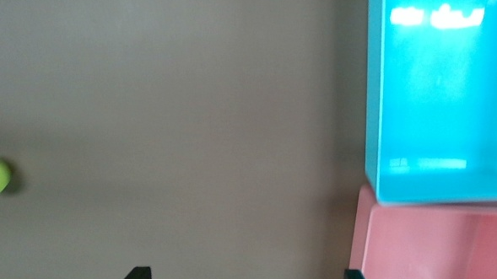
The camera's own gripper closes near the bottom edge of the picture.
In the gripper's own frame, what is the left/right and up/down move toward the blue bin near column 452, row 135? No need to be exact. Use a full sentence.

Relative to where the gripper currently aims, the blue bin near column 452, row 135 lies 28 cm right and 5 cm up.

Is the blue bin near column 452, row 135 still farther away than 49 cm along the line the tool tip is pointing? (Y/N)

N

